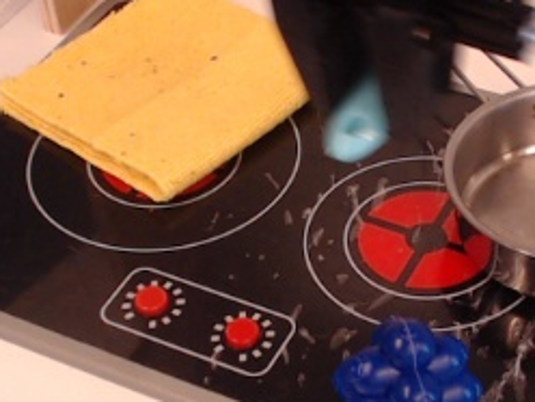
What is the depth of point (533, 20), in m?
0.335
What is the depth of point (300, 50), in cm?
36.9
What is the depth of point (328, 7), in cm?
36.6
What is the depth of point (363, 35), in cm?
38.9
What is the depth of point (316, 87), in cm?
38.0
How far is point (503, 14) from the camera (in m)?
0.332
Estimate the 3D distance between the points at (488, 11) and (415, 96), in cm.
3.4
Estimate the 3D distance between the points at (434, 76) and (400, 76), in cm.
2.5
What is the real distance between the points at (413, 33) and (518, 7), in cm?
2.8
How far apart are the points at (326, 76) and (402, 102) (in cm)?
2.9
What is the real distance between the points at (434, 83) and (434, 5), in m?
0.041
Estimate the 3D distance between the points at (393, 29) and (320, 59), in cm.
3.8
